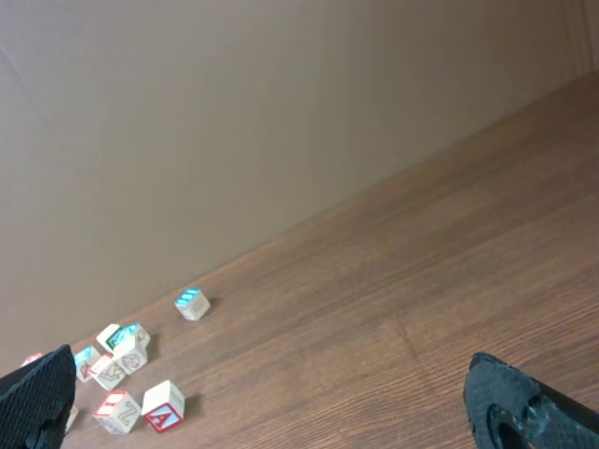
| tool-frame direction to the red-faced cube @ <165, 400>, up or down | down |
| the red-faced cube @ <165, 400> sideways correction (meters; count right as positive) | -0.100 |
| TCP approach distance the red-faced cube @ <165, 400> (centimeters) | 20.2 |
